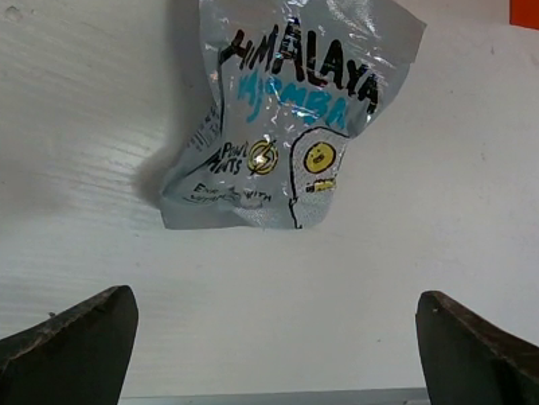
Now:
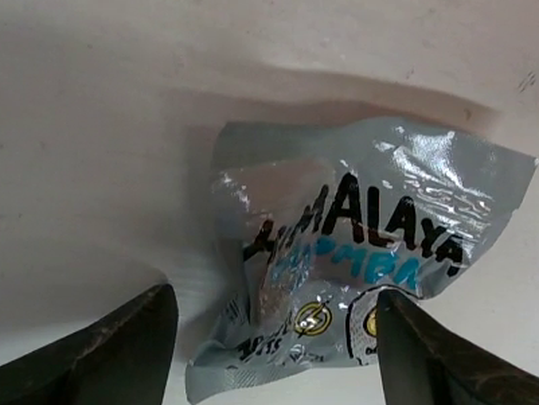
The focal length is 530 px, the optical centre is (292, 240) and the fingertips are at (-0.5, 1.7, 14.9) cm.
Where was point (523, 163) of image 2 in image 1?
[416, 25]
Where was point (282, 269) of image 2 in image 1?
[245, 90]
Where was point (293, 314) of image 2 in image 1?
[248, 147]
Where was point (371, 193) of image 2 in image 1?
[310, 36]
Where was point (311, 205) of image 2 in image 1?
[267, 36]
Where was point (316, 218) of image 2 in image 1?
[268, 55]
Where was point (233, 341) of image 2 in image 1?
[201, 159]
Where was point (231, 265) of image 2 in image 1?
[208, 74]
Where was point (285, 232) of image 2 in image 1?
[250, 49]
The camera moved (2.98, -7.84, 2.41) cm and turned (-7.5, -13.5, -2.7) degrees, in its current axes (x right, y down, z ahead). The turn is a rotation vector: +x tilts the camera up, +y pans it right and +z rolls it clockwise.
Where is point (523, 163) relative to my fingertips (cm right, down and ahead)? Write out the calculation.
In image 1: (416, 25)
Lens distortion: small
With the camera's turn undone = (416, 25) rotated by (7.5, 13.5, 2.7) degrees = (587, -77)
Disparity in y = -77 - 163 = -240 px
Pixels from centre = -77 - 240 = -317 px
Depth = (focal length * move down - pixels from centre * move ahead) / disparity = (530 * (-7.84) - (-317) * 2.41) / (-240) = (-4155.2 - (-763.97)) / (-240) = -3391.23 / (-240) = 14.1 cm
Right of the camera = (x - centre x) * depth / focal length = (523 - 292) * 14.1 / 530 = 6.1 cm
Down from the camera = (y - centre y) * depth / focal length = (163 - 240) * 14.1 / 530 = -2.0 cm
From the fingertips = (right, down, depth) - fingertips = (6.1, -2.0, 14.1) - (-0.5, 1.7, 14.9) = (6.6, -3.7, -0.8) cm
Would the fingertips close on that exact spot? no
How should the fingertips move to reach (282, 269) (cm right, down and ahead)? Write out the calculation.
In image 1: (245, 90)
Lens distortion: small
With the camera's turn undone = (245, 90) rotated by (7.5, 13.5, 2.7) degrees = (381, 11)
Disparity in y = 11 - 269 = -258 px
Pixels from centre = 11 - 240 = -229 px
Depth = (focal length * move down - pixels from centre * move ahead) / disparity = (530 * (-7.84) - (-229) * 2.41) / (-258) = (-4155.2 - (-551.89)) / (-258) = -3603.31 / (-258) = 14.0 cm
Right of the camera = (x - centre x) * depth / focal length = (282 - 292) * 14.0 / 530 = -0.3 cm
Down from the camera = (y - centre y) * depth / focal length = (269 - 240) * 14.0 / 530 = 0.8 cm
From the fingertips = (right, down, depth) - fingertips = (-0.3, 0.8, 14.0) - (-0.5, 1.7, 14.9) = (0.2, -0.9, -0.9) cm
Would the fingertips close on that exact spot? maybe
